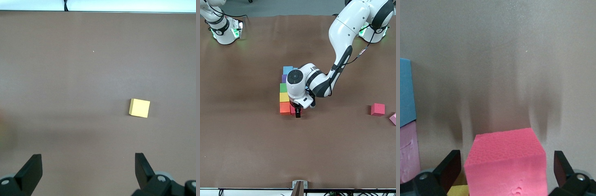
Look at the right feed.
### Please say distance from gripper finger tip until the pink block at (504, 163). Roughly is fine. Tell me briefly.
The gap is 6 centimeters.

